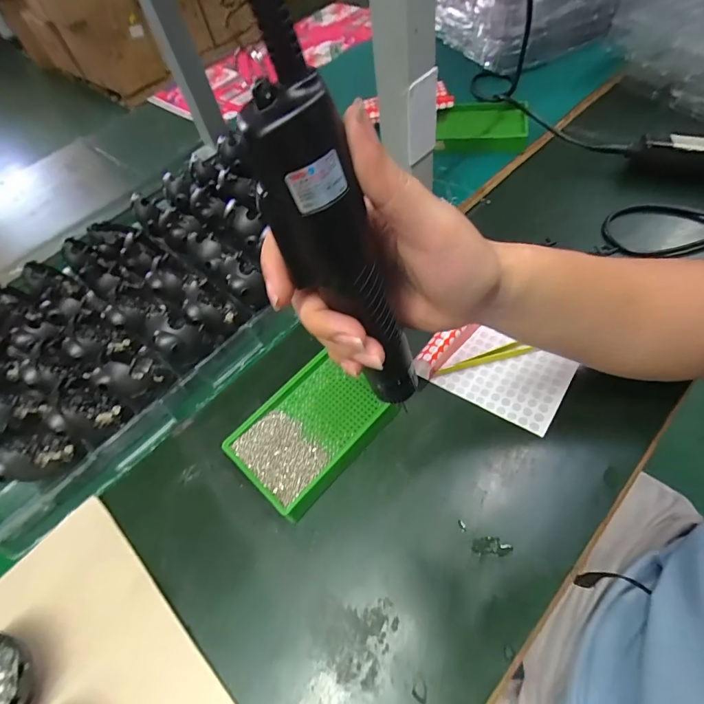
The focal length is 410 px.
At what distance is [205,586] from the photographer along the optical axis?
33.0 centimetres

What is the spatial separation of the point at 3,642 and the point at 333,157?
40.5 centimetres

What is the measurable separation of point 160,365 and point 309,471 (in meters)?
0.22

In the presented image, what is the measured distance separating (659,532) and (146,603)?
51.1 cm

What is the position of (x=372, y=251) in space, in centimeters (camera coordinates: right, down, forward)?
(1.0, -5.0, 20.2)

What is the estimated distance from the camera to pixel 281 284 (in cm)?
19.5

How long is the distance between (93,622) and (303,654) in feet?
0.56

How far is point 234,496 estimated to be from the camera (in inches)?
14.37

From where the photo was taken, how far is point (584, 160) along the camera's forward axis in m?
0.54

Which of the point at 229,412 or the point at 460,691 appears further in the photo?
the point at 229,412

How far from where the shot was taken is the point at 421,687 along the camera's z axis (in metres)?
0.28

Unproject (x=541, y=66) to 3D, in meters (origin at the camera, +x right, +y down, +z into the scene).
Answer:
(0.317, -0.479, 0.682)

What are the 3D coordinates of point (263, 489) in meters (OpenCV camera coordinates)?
(-0.073, 0.113, 0.336)

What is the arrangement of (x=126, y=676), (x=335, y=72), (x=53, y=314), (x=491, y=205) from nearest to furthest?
1. (x=126, y=676)
2. (x=53, y=314)
3. (x=491, y=205)
4. (x=335, y=72)

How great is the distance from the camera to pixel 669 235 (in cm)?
45.2

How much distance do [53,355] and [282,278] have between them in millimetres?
362

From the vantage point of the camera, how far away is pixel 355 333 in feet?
0.67

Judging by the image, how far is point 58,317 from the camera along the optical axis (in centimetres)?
44.4

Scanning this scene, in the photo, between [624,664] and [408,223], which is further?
[624,664]

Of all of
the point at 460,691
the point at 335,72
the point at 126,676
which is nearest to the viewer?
the point at 460,691

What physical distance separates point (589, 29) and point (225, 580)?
937mm

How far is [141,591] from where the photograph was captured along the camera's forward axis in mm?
329

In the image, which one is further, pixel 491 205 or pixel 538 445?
pixel 491 205
